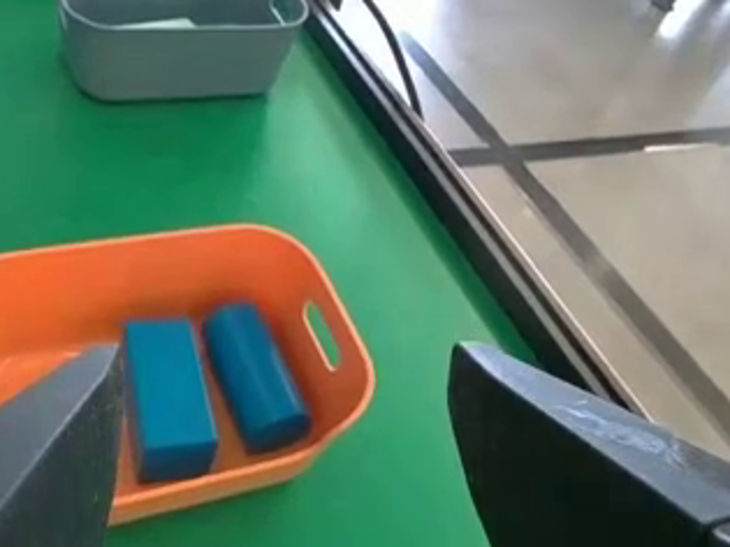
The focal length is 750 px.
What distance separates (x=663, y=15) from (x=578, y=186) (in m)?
1.353

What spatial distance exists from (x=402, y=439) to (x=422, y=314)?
0.259 feet

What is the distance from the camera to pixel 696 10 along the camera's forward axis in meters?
3.153

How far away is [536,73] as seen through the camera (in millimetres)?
2456

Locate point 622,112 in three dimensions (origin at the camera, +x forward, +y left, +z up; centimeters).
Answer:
(243.6, -76.2, 49.0)

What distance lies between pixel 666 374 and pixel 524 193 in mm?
552

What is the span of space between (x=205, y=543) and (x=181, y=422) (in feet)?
0.157

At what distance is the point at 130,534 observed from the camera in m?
0.276

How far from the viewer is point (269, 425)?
29.7cm

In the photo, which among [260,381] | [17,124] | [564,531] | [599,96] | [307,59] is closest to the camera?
[564,531]

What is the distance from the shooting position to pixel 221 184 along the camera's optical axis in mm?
427

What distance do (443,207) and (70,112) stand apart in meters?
0.230

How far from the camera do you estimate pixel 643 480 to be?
7.4cm

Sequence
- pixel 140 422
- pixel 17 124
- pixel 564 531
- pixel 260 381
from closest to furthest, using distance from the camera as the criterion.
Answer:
pixel 564 531
pixel 140 422
pixel 260 381
pixel 17 124

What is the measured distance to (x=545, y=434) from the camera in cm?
8.8

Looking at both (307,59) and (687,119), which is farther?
(687,119)

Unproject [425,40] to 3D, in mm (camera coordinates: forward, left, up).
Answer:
(2404, -177, 728)

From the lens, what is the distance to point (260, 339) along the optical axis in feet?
1.046

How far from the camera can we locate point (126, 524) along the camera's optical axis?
278mm

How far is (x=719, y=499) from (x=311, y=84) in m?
0.480

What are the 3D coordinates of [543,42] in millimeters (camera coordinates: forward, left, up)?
(2621, -576, 767)

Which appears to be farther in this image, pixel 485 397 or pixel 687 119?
pixel 687 119

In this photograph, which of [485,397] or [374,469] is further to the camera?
[374,469]
